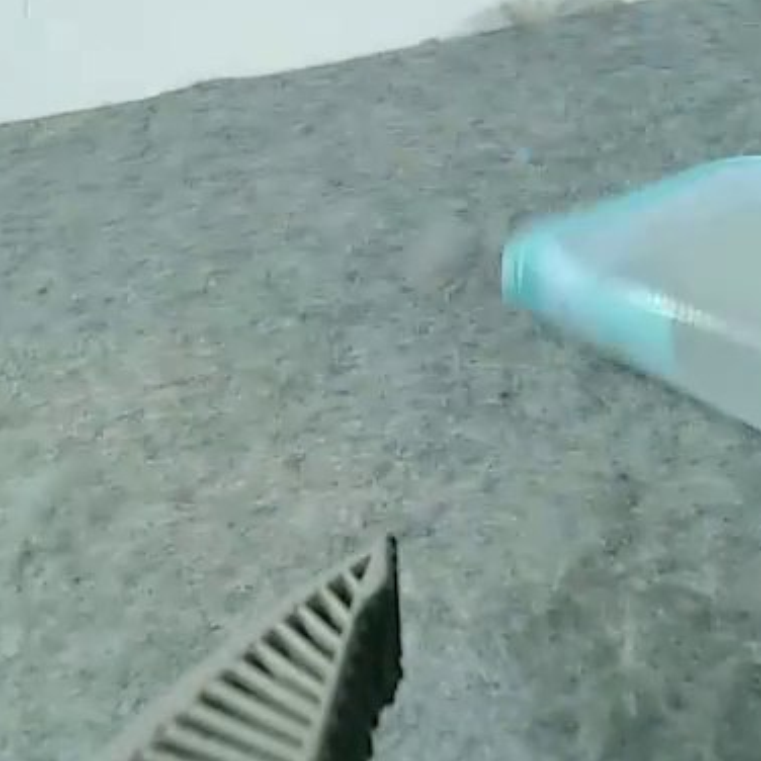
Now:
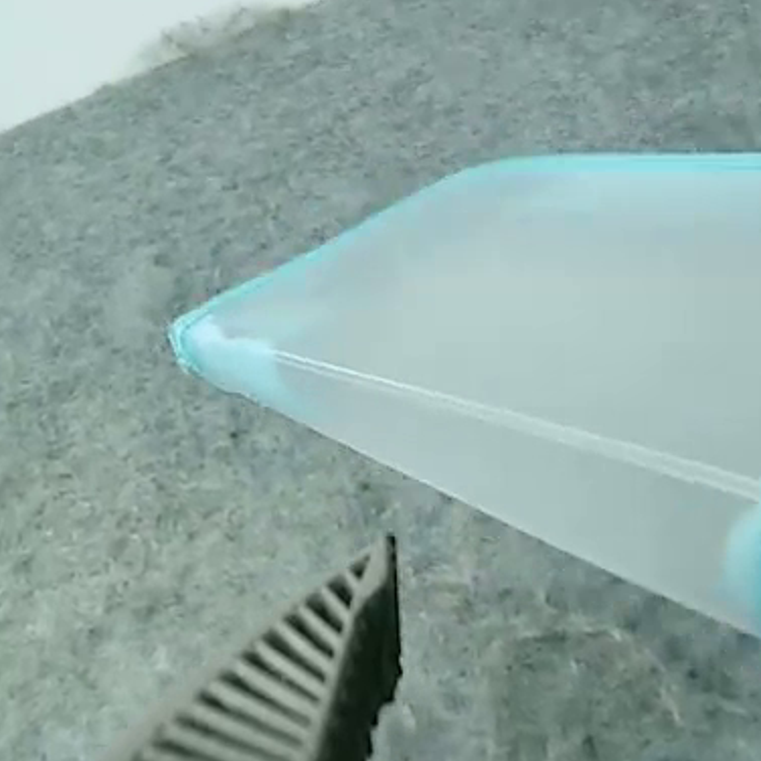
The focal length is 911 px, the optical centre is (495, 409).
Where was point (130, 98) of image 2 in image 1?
[454, 56]
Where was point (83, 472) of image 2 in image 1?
[360, 393]
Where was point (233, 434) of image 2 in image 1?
[504, 394]
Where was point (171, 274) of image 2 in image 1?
[468, 231]
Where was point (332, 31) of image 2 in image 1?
[659, 32]
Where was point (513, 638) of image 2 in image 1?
[746, 664]
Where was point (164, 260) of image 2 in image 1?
[464, 216]
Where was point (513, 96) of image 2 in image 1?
out of view
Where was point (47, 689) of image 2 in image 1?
[301, 577]
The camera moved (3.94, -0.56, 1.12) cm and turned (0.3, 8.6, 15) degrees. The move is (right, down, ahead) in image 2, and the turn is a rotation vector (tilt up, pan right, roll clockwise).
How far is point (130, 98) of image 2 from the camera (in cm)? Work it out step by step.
Same point in image 1: (454, 56)
Lens distortion: small
Without the rotation = (454, 56) rotated by (-0.3, -8.6, -15) degrees = (224, 94)
Disparity in x = 224 − 130 = 94 px
Pixels from centre = 224 − 495 = -271 px
Depth = (focal length × move right − pixels from centre × move ahead) / disparity = (911 × 3.94 − (-271) × 1.12) / 94 = (3589.34 − (-303.52)) / 94 = 3892.86 / 94 = 41.4 cm
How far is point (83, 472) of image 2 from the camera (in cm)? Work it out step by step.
Same point in image 1: (360, 393)
Lens distortion: small
Without the rotation = (360, 393) rotated by (-0.3, -8.6, -15) degrees = (219, 452)
Disparity in x = 219 − 83 = 136 px
Pixels from centre = 219 − 495 = -276 px
Depth = (focal length × move right − pixels from centre × move ahead) / disparity = (911 × 3.94 − (-276) × 1.12) / 136 = (3589.34 − (-309.12)) / 136 = 3898.46 / 136 = 28.7 cm
